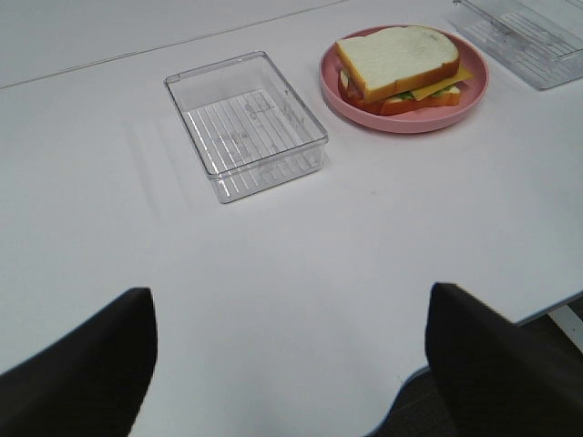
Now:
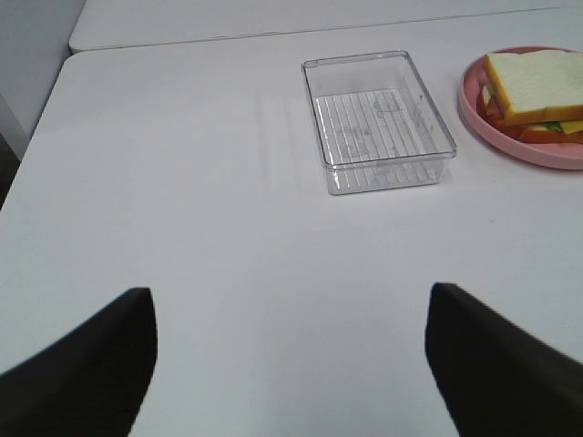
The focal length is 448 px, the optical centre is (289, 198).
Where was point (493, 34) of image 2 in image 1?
[340, 21]
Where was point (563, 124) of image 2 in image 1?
[413, 92]
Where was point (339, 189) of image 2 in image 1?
[229, 197]
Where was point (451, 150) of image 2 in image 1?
[323, 136]
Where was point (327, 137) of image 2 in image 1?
[207, 147]
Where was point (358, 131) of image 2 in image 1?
[236, 136]
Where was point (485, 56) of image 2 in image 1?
[336, 44]
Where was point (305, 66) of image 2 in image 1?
[168, 82]
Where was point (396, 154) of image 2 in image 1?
[276, 150]
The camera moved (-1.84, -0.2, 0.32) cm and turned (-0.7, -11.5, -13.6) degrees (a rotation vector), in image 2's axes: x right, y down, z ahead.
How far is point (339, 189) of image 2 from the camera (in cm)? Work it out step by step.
Same point in image 1: (229, 197)
Lens distortion: small
With the camera's turn undone = (229, 197) rotated by (0.7, 11.5, 13.6) degrees = (321, 188)
Disparity in x = 321 − 339 = -18 px
Pixels from centre = 321 − 289 = 32 px
Depth = (focal length × move right − pixels from centre × move ahead) / disparity = (448 × (-1.84) − 32 × 0.32) / (-18) = (-824.32 − 10.24) / (-18) = -834.56 / (-18) = 46.4 cm
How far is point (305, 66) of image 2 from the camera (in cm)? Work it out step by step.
Same point in image 1: (168, 82)
Lens distortion: small
With the camera's turn undone = (168, 82) rotated by (0.7, 11.5, 13.6) degrees = (290, 65)
Disparity in x = 290 − 305 = -15 px
Pixels from centre = 290 − 289 = 1 px
Depth = (focal length × move right − pixels from centre × move ahead) / disparity = (448 × (-1.84) − 1 × 0.32) / (-15) = (-824.32 − 0.32) / (-15) = -824.64 / (-15) = 55.0 cm
